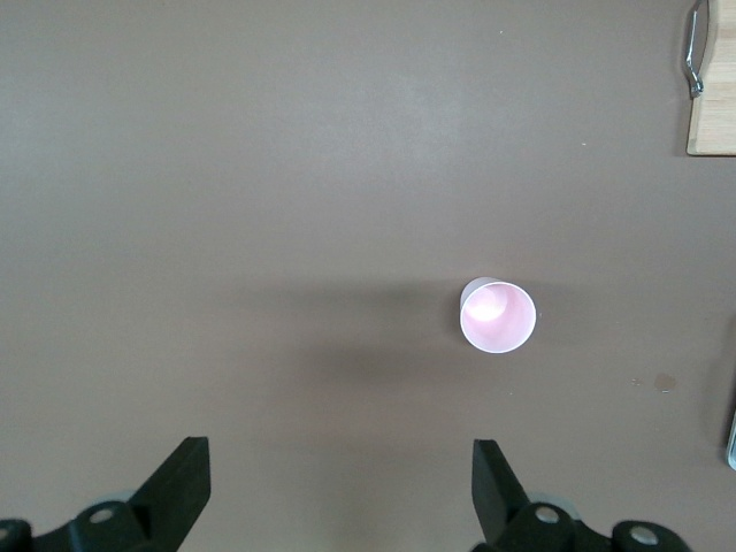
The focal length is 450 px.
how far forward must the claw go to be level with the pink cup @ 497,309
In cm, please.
37.1
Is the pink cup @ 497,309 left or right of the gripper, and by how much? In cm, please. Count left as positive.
-16.0
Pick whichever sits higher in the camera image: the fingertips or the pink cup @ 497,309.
the pink cup @ 497,309
